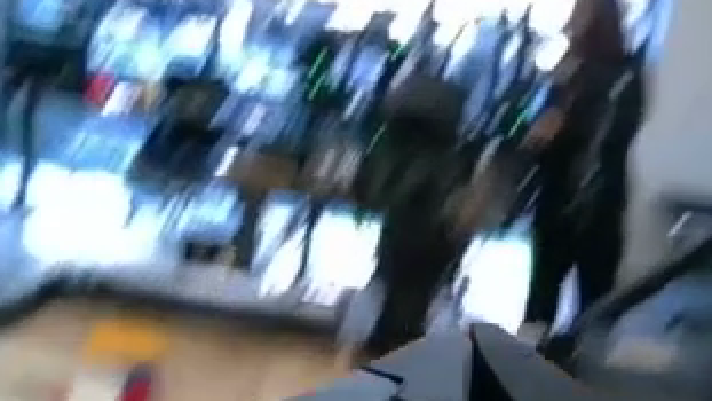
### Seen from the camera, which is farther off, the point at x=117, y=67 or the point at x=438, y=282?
Of the point at x=117, y=67 and the point at x=438, y=282, the camera is farther from the point at x=117, y=67.

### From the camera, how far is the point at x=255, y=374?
The camera is separated from the point at x=255, y=374 by 2.2 feet.

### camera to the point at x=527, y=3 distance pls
Relative to the camera, the point at x=527, y=3 sits at a depth of 13.0 feet.

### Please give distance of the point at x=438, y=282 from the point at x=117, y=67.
A string stretched from the point at x=438, y=282 to the point at x=117, y=67 would measure 12.1 feet.

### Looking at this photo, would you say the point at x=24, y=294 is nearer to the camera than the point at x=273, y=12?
Yes

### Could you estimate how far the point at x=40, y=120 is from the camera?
Relative to the camera, the point at x=40, y=120 sits at a depth of 13.5 feet.

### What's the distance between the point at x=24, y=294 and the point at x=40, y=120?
From the point at x=24, y=294 to the point at x=40, y=120 it is 12.1 feet.

